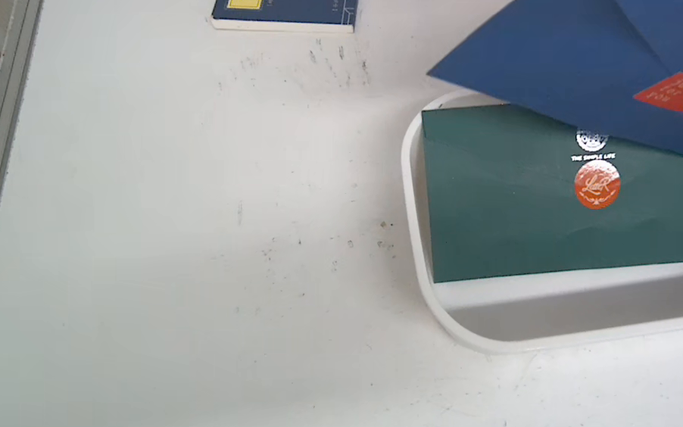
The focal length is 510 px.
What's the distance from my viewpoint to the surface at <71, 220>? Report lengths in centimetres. About 41.3 centimetres from the camera.
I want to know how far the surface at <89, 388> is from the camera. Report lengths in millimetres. Maybe 357 millimetres.
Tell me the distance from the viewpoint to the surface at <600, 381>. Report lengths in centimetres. It's roughly 30.4 centimetres from the lens.
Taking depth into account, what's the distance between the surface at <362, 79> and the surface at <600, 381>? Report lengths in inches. Around 10.9 inches, point to point.
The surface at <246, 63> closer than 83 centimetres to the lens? yes
